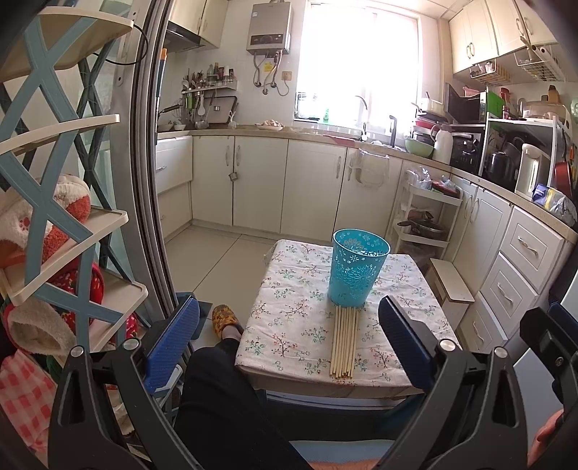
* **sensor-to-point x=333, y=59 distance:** 1.48m
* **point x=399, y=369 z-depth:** 0.34m
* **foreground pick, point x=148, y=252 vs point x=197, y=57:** Point x=148, y=252
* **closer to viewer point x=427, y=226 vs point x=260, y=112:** Point x=427, y=226
